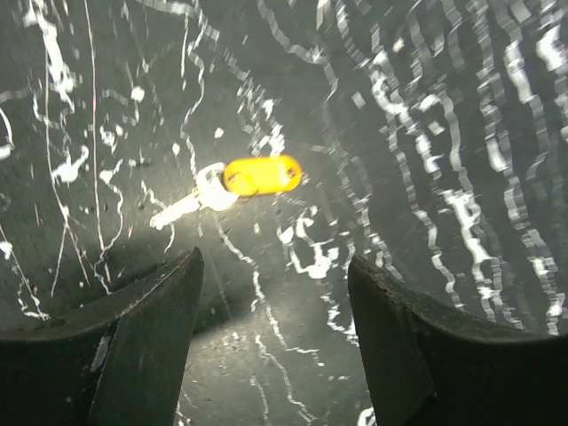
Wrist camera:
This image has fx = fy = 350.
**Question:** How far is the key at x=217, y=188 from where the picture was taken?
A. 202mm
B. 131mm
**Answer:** A.

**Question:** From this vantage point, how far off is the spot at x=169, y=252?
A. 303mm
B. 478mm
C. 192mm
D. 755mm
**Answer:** C.

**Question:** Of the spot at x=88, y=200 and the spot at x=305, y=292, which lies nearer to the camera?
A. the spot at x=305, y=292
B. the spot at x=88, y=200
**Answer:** B.

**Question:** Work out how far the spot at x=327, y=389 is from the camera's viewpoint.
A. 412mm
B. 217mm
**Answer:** B.

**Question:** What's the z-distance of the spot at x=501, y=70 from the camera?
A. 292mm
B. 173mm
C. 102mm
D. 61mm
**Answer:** A.

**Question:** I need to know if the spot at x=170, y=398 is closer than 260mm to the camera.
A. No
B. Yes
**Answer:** B.

